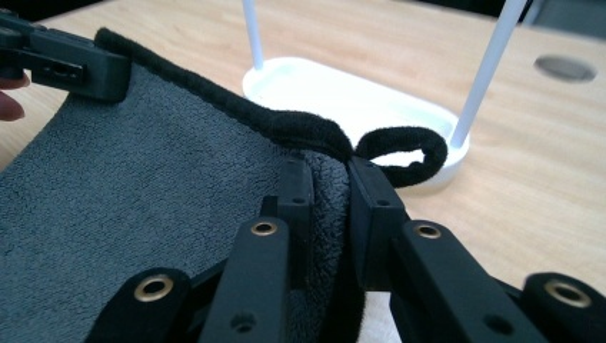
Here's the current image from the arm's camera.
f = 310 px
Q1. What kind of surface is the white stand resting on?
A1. A light wood tabletop

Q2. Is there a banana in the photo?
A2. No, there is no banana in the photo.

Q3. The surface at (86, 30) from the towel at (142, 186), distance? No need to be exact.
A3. 360 millimetres or so.

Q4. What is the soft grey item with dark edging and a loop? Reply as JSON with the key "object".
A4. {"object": "towel"}

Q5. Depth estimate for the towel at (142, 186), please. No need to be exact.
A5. Its depth is about 134 millimetres.

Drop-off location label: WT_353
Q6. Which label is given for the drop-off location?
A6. WT_353

